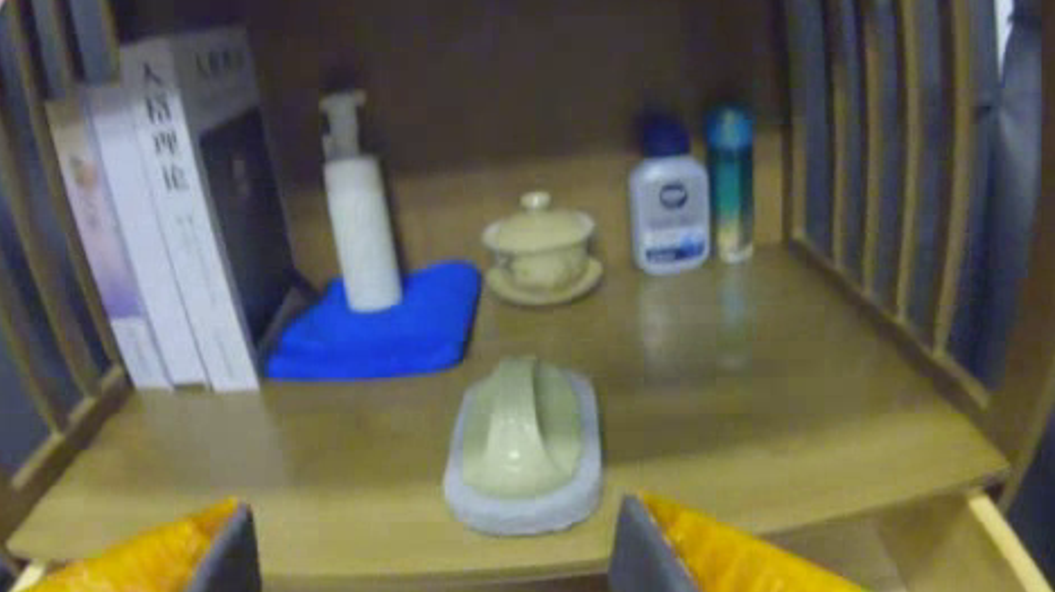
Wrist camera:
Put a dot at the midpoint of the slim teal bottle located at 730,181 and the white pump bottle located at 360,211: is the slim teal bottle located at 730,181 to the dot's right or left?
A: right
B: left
A: right
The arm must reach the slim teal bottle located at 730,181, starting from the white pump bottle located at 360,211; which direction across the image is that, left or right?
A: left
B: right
B: right
